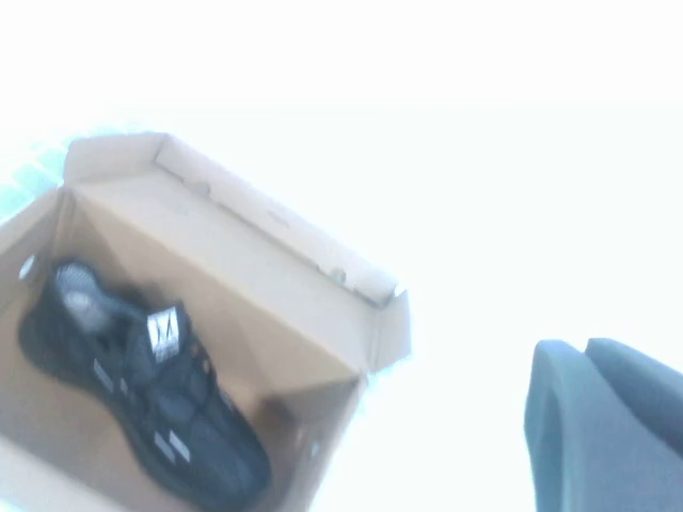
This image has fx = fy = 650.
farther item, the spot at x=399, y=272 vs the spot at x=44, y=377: the spot at x=399, y=272
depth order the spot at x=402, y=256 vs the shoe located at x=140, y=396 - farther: the spot at x=402, y=256
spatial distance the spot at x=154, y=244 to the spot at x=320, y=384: 19.1 centimeters
